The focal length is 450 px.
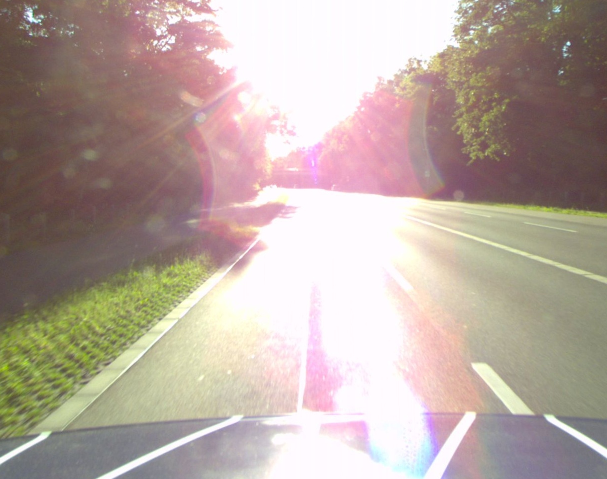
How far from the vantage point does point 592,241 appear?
11231mm

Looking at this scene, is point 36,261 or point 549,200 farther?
point 549,200

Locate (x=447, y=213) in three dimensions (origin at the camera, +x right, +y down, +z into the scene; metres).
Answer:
(7.05, -1.33, 21.82)

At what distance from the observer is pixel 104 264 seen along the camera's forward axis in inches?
403

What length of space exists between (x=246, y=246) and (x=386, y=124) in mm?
63086

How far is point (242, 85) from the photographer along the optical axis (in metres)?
55.5

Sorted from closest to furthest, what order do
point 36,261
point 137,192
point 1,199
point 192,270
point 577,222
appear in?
point 192,270
point 36,261
point 1,199
point 577,222
point 137,192

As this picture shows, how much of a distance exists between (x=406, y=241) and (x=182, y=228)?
9.37 metres

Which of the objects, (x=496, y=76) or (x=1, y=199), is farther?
(x=496, y=76)

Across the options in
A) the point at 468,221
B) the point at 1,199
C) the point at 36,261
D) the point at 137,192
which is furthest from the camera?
the point at 137,192

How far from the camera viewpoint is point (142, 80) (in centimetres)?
1784

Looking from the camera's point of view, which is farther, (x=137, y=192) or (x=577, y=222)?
(x=137, y=192)

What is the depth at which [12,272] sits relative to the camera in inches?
367

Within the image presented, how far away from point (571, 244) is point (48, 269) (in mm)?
11834

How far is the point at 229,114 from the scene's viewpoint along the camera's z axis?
50.0 meters

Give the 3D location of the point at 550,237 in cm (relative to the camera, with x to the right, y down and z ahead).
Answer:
(676, -11, 1222)

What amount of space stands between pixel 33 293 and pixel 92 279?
1094 mm

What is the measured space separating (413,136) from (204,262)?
50.9 meters

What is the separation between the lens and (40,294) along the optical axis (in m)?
7.54

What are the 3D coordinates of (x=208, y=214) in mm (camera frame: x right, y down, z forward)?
(-5413, -1576, 26349)

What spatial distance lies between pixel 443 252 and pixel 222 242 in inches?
237

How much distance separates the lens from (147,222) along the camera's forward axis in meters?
20.6

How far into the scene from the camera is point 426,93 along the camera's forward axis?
60523 millimetres
